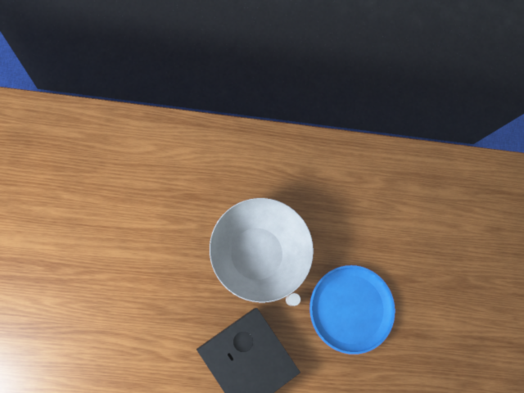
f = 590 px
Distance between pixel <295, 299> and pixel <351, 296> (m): 0.09 metres
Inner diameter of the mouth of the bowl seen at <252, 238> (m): 0.15 metres
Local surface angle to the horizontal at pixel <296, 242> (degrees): 56 deg
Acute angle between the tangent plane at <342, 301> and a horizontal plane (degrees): 0 deg
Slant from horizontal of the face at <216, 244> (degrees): 62 deg
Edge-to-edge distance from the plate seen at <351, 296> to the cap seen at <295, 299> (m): 0.02 metres
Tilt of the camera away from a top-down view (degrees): 14 deg
